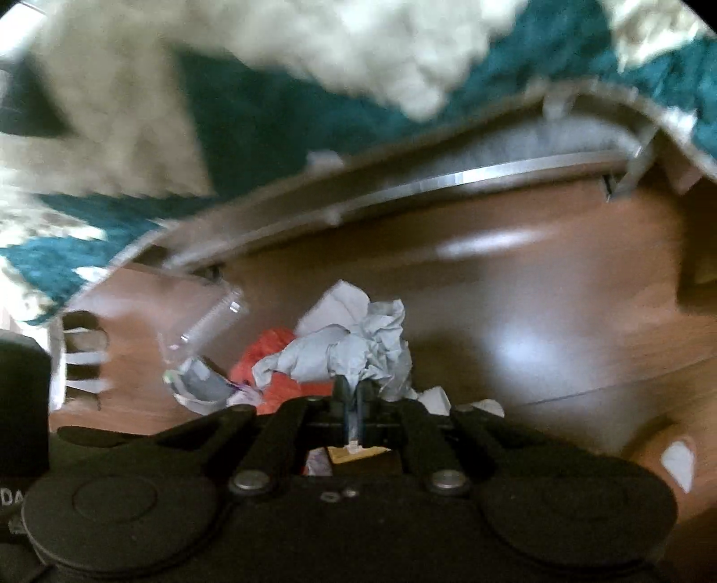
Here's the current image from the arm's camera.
(1) Would you say the point at (408, 432) is behind the point at (391, 189), depth-wise, from the camera's view?
Solution: No.
(2) How far from the camera would you say the point at (418, 341) is? Report lengths in cm. Round it.
Solution: 37
(3) Please tell me the depth of the point at (313, 201) as seen from the camera. Report lengths in cm. Round it.
Solution: 31
(4) How far from the camera would you say the point at (304, 73) is? Report lengths in cm. Round it.
Solution: 11
(5) which one closer to camera, the point at (534, 202) or the point at (148, 74)?
Solution: point at (148, 74)
